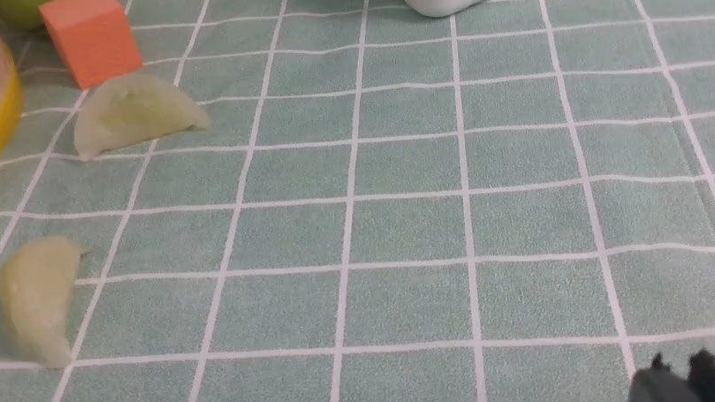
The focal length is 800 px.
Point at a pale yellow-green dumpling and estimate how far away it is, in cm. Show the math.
Pixel: (42, 266)
Endpoints: (29, 357), (45, 237)
Size in pixels = √((45 − 29)² + (357 − 237)²) = 121 px
True size ≈ 4.6 cm
Distance from the camera = focal length × true size ÷ size in pixels = 800 × 4.6 ÷ 121 = 30.4 cm
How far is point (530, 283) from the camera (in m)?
0.290
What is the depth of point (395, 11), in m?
0.444
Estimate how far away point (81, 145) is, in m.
0.371
